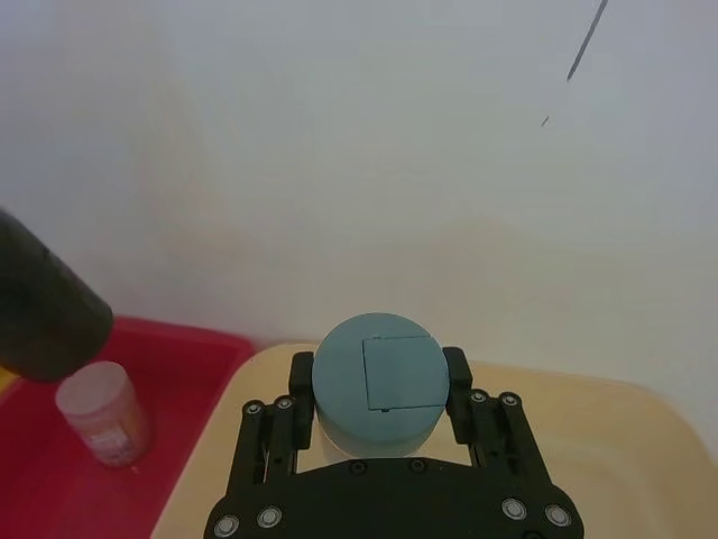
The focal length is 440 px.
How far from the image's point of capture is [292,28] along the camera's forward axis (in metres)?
0.241

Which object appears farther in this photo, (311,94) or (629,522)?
(629,522)

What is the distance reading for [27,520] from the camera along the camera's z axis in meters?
0.338

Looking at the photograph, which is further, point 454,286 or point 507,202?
point 454,286

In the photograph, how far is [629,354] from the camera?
1.113 feet

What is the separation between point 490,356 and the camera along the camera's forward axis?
36.7 cm

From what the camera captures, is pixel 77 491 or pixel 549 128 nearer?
pixel 549 128

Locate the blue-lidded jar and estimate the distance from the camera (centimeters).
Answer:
[378,381], 15.2 centimeters

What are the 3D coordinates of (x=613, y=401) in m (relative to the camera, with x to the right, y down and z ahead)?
(0.208, 0.107, 0.355)

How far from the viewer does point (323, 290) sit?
1.170 ft

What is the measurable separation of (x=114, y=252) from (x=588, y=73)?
14.50 inches

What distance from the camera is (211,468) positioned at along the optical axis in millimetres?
319

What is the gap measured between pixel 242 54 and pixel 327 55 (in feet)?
0.165

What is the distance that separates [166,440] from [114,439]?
52 mm

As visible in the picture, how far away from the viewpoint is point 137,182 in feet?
1.070

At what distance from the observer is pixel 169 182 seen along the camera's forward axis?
1.053ft

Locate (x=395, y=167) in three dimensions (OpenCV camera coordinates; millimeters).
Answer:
(25, -65, 283)

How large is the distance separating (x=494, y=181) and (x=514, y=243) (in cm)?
4.9
